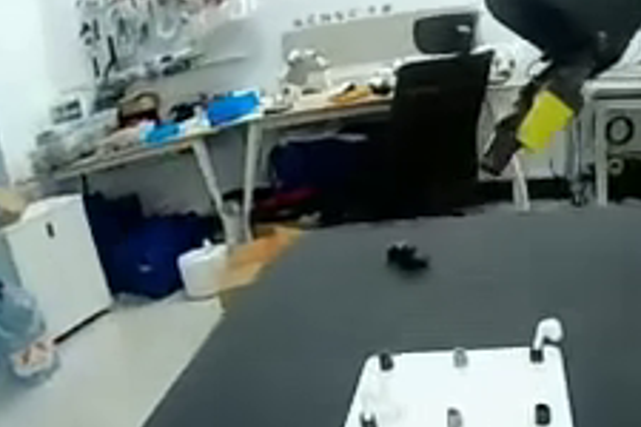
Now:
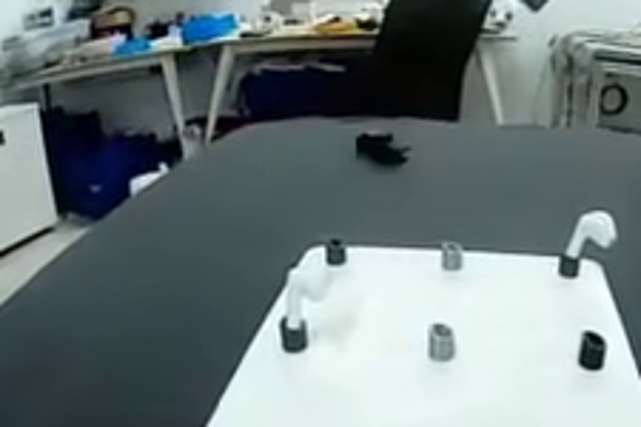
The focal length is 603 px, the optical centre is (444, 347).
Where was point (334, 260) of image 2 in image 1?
[385, 367]
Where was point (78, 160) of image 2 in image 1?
[124, 243]
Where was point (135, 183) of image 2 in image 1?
[182, 262]
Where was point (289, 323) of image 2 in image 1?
[364, 416]
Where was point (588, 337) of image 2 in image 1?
[539, 407]
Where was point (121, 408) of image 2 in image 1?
out of view
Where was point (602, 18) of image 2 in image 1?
hidden
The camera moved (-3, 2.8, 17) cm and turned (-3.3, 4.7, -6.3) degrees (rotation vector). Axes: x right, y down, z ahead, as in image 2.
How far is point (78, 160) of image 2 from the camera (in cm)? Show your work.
In image 1: (124, 243)
Lens distortion: too large to triangulate
Depth by eye ≈ 233.8 cm
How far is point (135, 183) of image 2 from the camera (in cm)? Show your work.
In image 1: (182, 262)
Lens distortion: too large to triangulate
Depth by eye ≈ 235.1 cm
